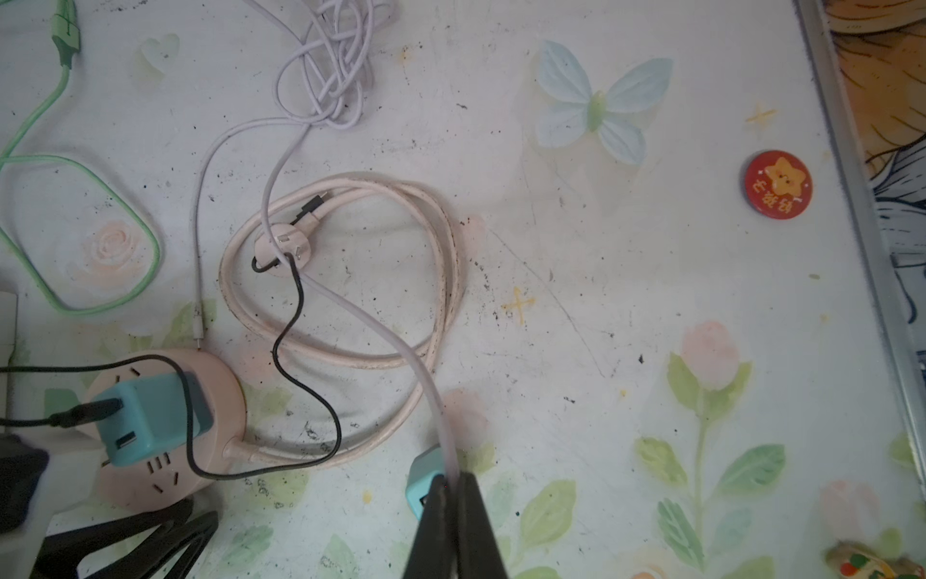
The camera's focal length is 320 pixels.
- What's the depth to the teal plug at x=146, y=429 (cm)? Tell me briefly.
- 18.2 cm, roughly.
- Teleop here, how wide is the red badge so I can set the jaws (cm)? Tell me briefly.
- 4.8 cm, roughly.
- The red badge is how far from the camera (cm)? Tell me briefly.
- 23.9 cm.
